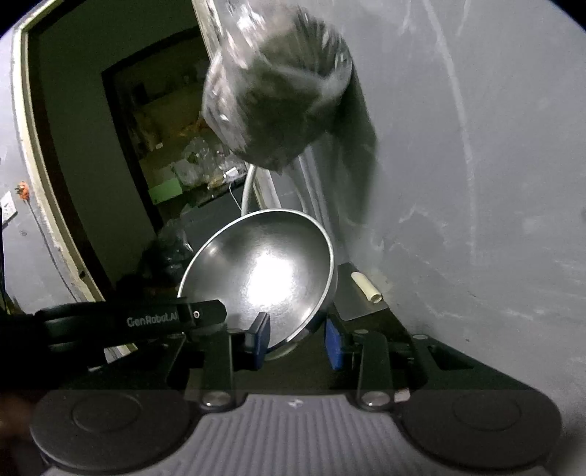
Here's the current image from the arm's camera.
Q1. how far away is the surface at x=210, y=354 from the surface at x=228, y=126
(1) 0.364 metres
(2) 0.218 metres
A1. (1)

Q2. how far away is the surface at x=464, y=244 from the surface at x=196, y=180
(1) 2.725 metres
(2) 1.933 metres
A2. (2)

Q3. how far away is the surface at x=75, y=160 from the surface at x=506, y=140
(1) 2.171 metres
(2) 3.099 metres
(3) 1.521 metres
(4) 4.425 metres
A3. (1)

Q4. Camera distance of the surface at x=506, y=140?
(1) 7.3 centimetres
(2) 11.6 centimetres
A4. (2)

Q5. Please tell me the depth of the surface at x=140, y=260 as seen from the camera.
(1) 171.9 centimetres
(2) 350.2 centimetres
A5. (1)

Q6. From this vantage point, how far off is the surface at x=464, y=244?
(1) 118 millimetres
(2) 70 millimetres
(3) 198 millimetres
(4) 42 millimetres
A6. (3)

